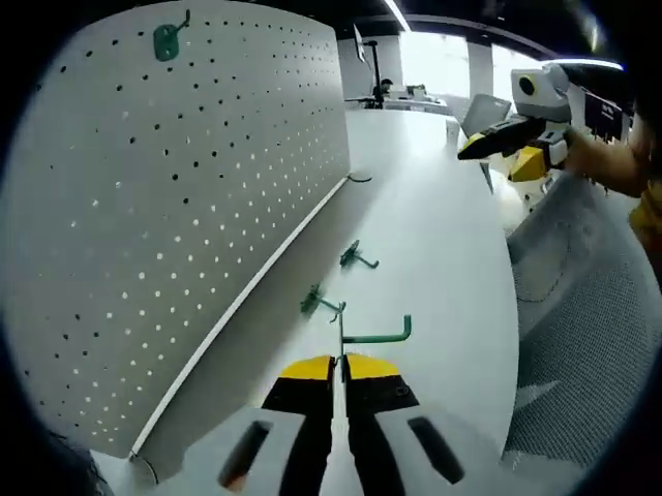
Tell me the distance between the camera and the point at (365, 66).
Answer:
358.7 centimetres.
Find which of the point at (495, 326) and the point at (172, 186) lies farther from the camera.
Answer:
The point at (495, 326).
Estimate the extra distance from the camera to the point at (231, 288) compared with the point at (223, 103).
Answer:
8.2 centimetres.
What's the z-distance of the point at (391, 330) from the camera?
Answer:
22.1 centimetres.
